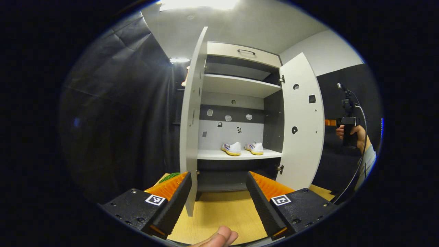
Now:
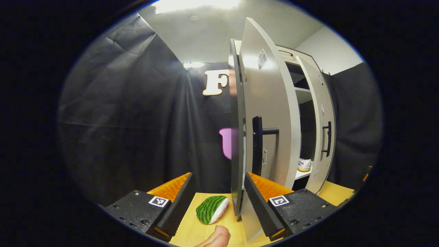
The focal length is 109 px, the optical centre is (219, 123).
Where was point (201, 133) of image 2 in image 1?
[175, 118]
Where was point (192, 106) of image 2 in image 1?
[171, 95]
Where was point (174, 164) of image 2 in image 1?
[149, 142]
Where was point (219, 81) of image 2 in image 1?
hidden
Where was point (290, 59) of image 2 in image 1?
[252, 57]
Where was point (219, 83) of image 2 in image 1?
hidden
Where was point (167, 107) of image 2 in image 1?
[150, 93]
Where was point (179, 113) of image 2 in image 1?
[159, 99]
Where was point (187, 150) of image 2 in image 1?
[161, 132]
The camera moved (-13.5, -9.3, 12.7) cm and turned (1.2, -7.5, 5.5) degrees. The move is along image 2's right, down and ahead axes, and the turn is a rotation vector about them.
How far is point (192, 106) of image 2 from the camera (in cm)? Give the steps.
Same point in image 1: (171, 95)
Lens distortion: too large to triangulate
Depth: about 87.4 cm
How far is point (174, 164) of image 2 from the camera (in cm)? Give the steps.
Same point in image 1: (149, 142)
Lens distortion: too large to triangulate
Depth: about 72.6 cm
